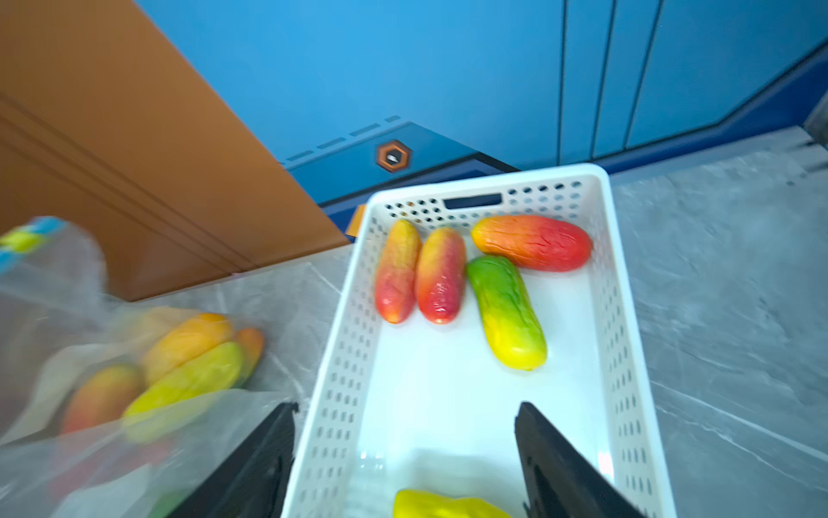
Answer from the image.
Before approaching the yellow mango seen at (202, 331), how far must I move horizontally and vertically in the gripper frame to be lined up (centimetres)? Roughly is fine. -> 25 centimetres left; 15 centimetres down
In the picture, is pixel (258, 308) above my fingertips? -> yes
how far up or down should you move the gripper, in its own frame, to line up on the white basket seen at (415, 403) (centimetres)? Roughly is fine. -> 18 centimetres down
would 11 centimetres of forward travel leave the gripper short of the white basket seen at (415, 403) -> yes
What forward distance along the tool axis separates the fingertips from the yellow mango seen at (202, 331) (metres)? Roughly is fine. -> 0.22 metres
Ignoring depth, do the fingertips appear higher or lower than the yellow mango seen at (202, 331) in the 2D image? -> lower
